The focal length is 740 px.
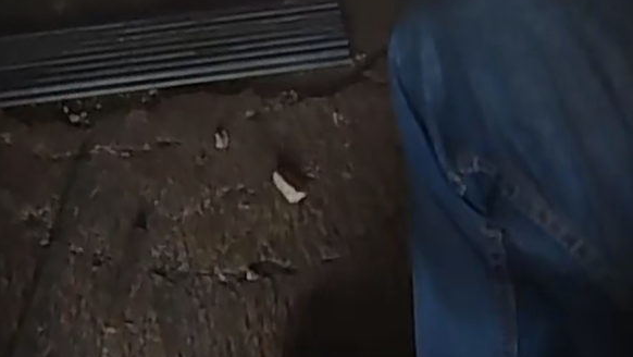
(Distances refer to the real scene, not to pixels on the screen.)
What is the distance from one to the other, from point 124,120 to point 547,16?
2.113 ft

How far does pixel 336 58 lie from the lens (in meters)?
0.933

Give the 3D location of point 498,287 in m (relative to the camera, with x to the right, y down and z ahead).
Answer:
(0.099, 0.060, 0.408)

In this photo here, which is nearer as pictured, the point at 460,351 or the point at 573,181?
the point at 573,181

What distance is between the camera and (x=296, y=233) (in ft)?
2.561

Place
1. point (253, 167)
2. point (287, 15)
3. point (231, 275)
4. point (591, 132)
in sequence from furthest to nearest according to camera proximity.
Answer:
point (287, 15), point (253, 167), point (231, 275), point (591, 132)

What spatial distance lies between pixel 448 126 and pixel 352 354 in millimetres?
416

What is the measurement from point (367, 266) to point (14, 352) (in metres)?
0.356

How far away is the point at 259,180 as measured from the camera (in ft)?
2.717

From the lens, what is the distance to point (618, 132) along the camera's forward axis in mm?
309

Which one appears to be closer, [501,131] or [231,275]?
[501,131]

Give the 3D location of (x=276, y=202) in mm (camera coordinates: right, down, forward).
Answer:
(-43, 26, 800)

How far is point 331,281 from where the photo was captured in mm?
756

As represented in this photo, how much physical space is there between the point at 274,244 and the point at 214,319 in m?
0.101

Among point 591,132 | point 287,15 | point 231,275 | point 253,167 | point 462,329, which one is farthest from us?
point 287,15

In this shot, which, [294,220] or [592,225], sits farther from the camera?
[294,220]

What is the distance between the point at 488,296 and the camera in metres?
0.415

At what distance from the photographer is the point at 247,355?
710 mm

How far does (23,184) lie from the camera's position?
81.0 cm

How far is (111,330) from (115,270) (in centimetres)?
6.7

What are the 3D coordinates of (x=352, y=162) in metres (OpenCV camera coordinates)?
(0.041, -0.018, 0.841)

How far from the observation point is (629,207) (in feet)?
1.038

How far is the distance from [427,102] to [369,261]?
0.429 metres
